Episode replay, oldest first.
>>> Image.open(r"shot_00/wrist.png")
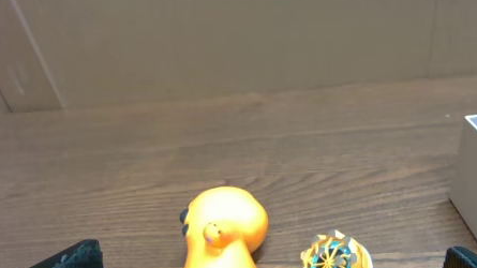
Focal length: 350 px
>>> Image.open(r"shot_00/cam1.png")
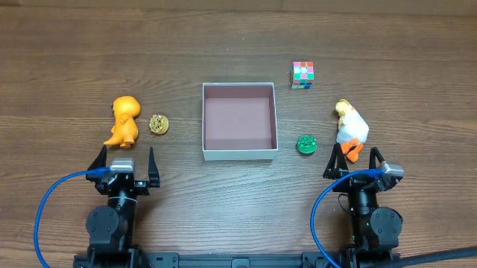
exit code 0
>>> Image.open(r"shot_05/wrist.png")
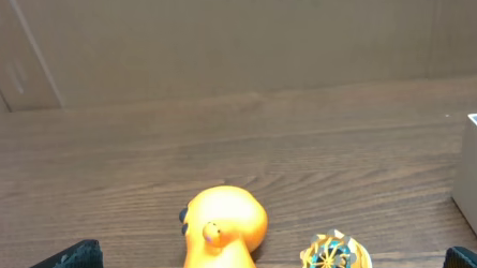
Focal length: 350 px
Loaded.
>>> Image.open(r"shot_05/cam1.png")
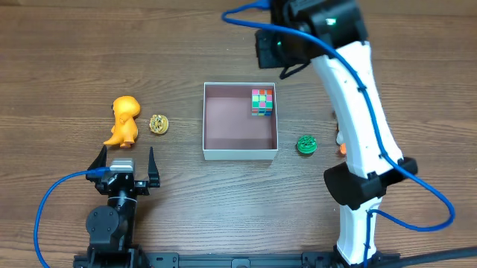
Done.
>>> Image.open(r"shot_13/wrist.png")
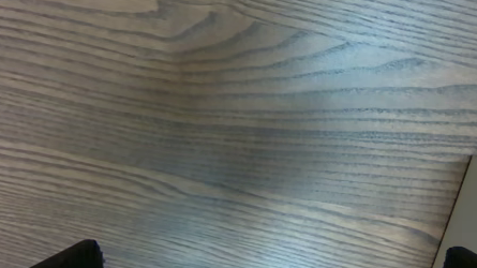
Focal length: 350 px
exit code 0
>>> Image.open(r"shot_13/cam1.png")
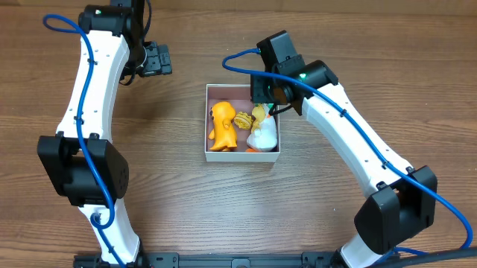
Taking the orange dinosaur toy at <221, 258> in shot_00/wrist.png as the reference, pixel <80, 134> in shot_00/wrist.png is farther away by 349 millimetres.
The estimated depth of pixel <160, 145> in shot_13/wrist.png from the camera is 264 millimetres.
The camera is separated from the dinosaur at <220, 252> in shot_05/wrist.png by 230 millimetres.
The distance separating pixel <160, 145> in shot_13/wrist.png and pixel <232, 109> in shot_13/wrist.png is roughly 60 millimetres.
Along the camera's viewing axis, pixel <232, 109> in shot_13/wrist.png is 252 millimetres out.
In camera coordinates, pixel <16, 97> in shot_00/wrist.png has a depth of 684 millimetres.
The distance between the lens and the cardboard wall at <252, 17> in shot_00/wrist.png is 551 millimetres.
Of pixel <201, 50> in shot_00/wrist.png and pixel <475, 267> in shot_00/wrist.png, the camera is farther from pixel <201, 50> in shot_00/wrist.png.
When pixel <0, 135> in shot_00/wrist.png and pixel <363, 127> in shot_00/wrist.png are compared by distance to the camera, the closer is pixel <363, 127> in shot_00/wrist.png.
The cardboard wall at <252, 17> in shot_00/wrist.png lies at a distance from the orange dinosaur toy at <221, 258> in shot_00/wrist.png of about 419 millimetres.
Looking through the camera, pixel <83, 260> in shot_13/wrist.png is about 89 millimetres away.
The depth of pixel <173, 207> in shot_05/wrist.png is 378 millimetres.
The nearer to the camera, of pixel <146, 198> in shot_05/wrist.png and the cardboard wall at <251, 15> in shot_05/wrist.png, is pixel <146, 198> in shot_05/wrist.png.
